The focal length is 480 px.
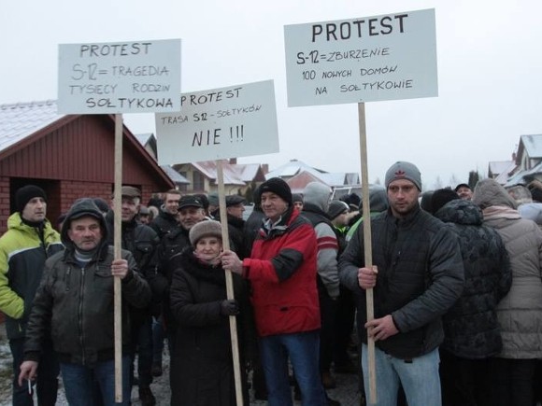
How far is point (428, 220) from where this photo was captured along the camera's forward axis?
9.39 feet

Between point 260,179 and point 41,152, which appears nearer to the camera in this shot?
point 41,152

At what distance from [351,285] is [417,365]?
0.59 metres

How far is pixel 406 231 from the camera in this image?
9.39 feet

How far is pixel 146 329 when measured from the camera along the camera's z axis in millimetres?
4958

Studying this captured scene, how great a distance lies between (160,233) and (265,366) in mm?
2198

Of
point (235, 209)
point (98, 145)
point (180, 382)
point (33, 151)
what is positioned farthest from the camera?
point (98, 145)

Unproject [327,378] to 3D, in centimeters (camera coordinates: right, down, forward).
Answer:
(59, 182, 494)

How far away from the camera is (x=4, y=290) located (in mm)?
3679

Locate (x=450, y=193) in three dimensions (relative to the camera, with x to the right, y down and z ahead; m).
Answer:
(1.53, -0.08, 4.03)

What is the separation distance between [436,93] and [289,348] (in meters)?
2.05

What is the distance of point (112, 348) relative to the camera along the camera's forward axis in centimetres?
322

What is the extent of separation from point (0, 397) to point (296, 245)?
3.78 meters

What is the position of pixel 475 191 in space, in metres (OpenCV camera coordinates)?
(1.60, -0.09, 3.71)

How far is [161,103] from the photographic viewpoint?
334cm

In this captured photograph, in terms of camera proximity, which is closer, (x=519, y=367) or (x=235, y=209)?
(x=519, y=367)

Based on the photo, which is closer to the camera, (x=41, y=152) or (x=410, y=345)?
(x=410, y=345)

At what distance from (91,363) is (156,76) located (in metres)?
2.00

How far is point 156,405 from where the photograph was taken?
15.3ft

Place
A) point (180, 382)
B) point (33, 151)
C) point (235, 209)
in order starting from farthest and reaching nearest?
point (33, 151) → point (235, 209) → point (180, 382)

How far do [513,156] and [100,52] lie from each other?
69611 mm

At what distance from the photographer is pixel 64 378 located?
3201 mm

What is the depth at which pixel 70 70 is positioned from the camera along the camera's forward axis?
3334mm
